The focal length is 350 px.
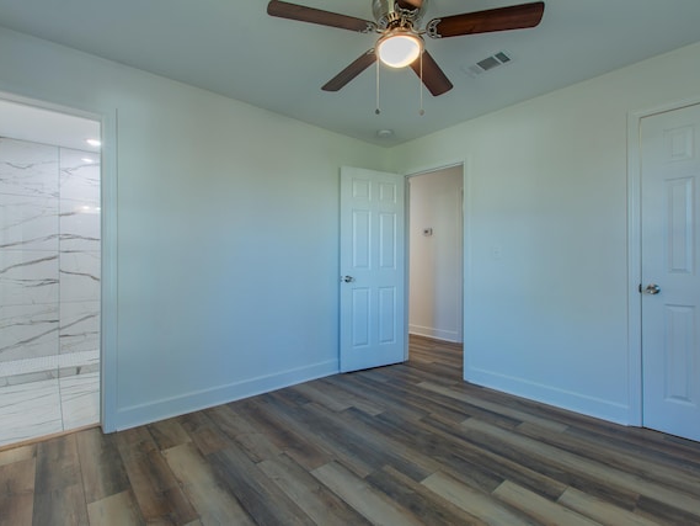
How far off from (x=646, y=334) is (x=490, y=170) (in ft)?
5.81

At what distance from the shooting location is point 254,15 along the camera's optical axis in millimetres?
1967

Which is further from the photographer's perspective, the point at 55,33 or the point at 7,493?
the point at 55,33

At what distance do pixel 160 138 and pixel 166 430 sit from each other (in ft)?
7.02

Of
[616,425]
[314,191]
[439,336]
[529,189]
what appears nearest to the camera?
[616,425]

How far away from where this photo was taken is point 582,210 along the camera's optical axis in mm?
2737

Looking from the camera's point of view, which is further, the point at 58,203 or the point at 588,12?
the point at 58,203

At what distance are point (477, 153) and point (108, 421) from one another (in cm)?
374

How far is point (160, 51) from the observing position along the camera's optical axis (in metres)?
2.31

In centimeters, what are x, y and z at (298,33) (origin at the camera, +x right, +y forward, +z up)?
(-32, 212, 140)

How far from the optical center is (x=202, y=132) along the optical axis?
9.27 ft

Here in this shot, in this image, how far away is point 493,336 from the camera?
3265 mm

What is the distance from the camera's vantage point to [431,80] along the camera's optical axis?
203cm

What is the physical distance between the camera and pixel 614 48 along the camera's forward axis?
2279 mm

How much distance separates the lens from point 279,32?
2109mm

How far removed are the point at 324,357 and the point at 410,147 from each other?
2535 mm

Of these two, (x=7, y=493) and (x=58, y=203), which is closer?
(x=7, y=493)

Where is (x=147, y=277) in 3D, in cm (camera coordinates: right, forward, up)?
(-150, 256, -11)

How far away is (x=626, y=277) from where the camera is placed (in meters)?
2.53

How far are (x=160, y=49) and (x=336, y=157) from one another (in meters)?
1.86

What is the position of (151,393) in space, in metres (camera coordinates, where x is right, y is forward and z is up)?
(-1.48, 2.57, -0.97)

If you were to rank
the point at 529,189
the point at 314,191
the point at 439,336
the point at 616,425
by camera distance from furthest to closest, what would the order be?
1. the point at 439,336
2. the point at 314,191
3. the point at 529,189
4. the point at 616,425

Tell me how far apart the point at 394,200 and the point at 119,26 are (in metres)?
2.81
